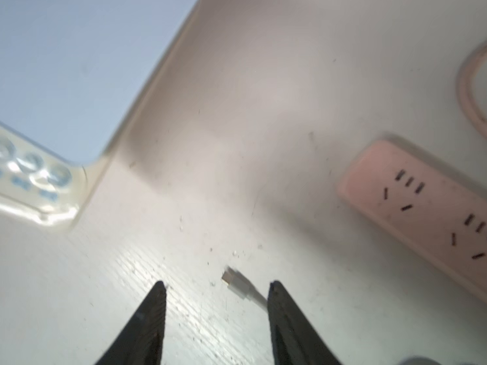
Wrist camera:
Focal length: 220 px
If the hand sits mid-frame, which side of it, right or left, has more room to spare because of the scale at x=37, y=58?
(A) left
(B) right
B
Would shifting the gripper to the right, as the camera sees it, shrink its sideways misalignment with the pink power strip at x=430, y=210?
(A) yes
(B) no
A
